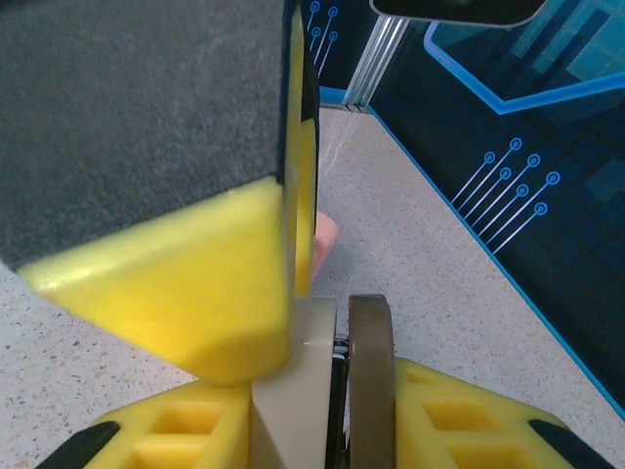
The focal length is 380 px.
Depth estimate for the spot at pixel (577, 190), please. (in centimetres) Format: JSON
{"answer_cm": 48.3}
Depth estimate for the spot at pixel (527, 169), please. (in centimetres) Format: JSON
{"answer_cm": 53.5}
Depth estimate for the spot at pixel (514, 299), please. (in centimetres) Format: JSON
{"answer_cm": 50.2}
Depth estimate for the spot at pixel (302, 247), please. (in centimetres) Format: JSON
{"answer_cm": 10.9}
